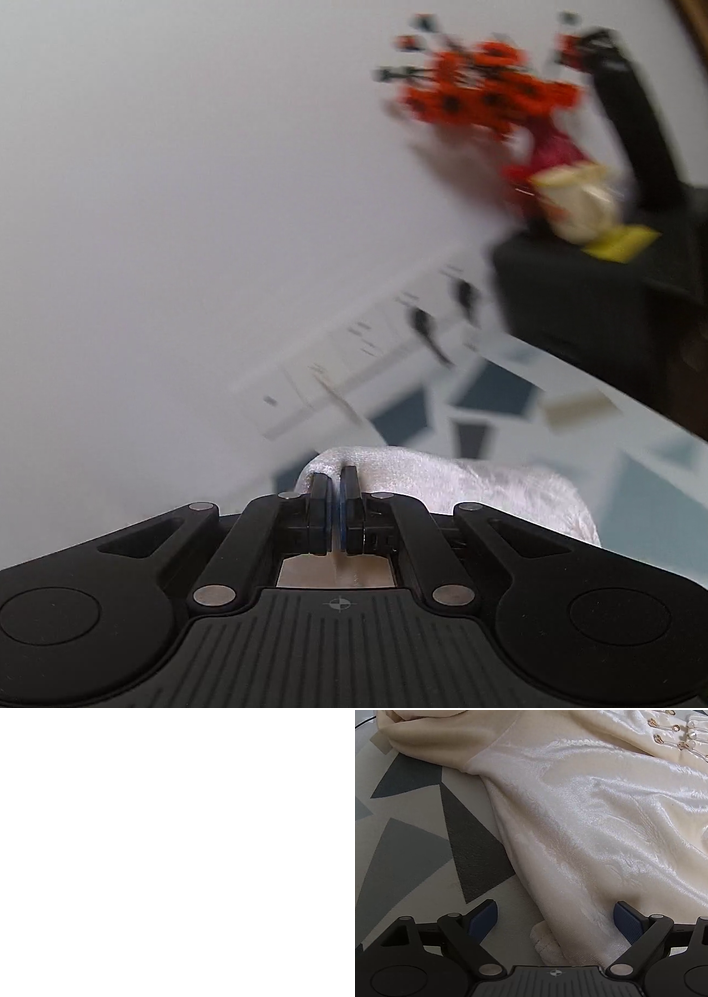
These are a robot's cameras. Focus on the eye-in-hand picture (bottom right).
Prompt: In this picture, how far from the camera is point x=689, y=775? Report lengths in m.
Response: approximately 0.192 meters

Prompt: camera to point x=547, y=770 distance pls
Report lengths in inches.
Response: approximately 7.8 inches

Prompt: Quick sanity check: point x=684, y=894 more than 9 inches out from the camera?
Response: nope

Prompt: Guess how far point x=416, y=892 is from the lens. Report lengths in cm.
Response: approximately 17.5 centimeters

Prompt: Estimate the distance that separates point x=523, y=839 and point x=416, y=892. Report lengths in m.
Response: approximately 0.105 meters

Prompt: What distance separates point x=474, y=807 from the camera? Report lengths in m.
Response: approximately 0.207 meters

